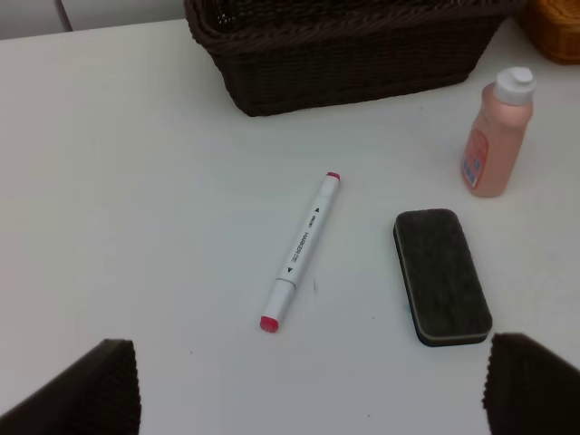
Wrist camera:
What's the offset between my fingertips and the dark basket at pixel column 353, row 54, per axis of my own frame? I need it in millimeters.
Right by 53 mm / up by 18 mm / forward by 419 mm
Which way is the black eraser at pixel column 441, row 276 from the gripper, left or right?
Right
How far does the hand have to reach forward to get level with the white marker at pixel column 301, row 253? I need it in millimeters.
Approximately 299 mm
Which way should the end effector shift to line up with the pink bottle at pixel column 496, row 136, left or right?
Right
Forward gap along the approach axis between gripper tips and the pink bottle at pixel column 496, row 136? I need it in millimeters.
Approximately 318 mm
